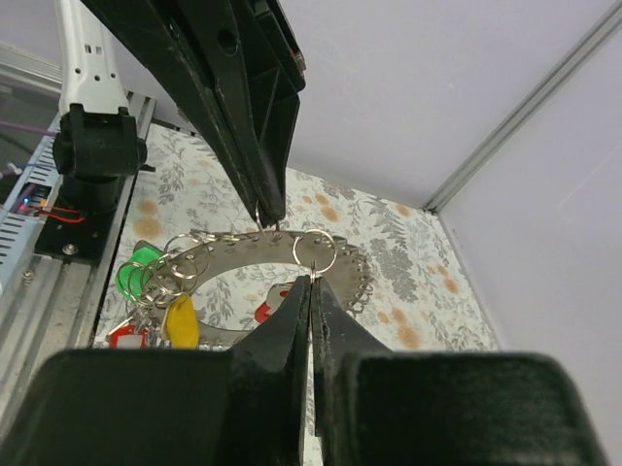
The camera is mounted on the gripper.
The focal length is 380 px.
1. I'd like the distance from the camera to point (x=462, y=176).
about 94.9 cm
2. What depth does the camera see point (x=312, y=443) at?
about 9.7 cm
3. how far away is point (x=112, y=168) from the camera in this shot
about 42.6 cm
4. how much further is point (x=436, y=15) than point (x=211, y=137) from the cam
about 50.3 cm
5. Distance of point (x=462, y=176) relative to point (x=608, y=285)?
about 41.6 cm
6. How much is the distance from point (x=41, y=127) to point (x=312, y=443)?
about 67.3 cm
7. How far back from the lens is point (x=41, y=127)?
about 57.6 cm
